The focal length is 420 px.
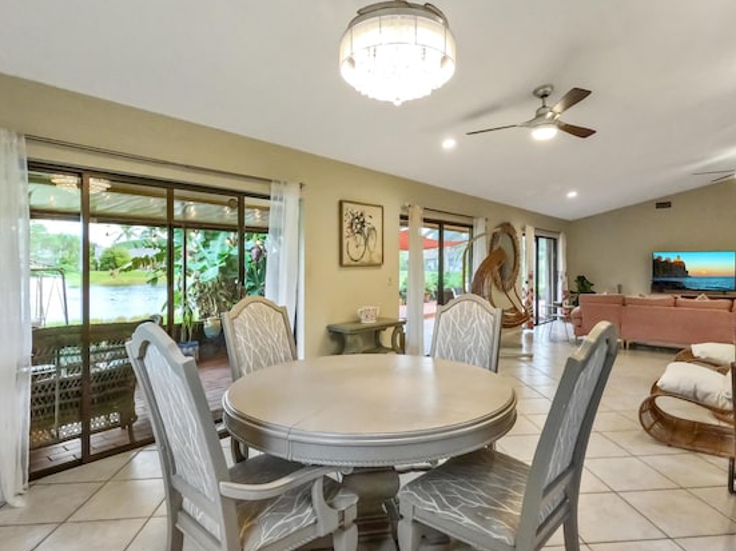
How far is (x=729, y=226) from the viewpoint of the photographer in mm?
8619

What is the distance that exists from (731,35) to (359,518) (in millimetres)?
3964

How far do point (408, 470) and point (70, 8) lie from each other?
283cm

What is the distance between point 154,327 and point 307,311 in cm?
276

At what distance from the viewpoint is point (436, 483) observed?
1552mm

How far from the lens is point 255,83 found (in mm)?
2777

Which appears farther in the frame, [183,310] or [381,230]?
[381,230]

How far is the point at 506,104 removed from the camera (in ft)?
11.6

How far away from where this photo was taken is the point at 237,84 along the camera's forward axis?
109 inches

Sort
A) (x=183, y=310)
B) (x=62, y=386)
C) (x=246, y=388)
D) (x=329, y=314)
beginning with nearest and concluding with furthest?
1. (x=246, y=388)
2. (x=62, y=386)
3. (x=183, y=310)
4. (x=329, y=314)

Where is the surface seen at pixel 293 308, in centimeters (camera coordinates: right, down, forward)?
(-66, 30, 376)

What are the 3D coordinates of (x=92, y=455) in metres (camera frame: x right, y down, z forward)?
(-1.80, 1.18, 2.79)

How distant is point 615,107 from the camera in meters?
3.95

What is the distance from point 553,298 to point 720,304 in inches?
179

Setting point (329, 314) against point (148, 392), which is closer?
point (148, 392)

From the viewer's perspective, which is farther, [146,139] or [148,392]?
[146,139]

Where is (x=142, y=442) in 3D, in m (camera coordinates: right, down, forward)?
(-1.62, 1.20, 3.04)

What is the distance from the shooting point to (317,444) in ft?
4.36

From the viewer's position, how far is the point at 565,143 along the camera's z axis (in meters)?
4.80

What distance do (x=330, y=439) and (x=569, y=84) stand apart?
11.0ft

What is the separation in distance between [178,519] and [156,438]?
0.96ft

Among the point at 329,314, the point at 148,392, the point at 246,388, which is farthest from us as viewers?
the point at 329,314

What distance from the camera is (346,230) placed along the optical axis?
438 centimetres
